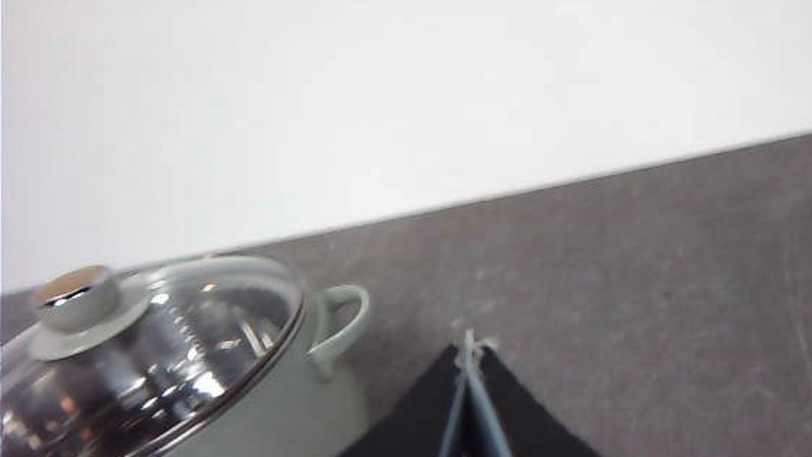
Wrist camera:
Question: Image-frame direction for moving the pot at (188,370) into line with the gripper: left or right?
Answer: right

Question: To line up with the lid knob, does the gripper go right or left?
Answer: left

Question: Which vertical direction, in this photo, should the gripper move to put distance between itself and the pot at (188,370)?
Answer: up

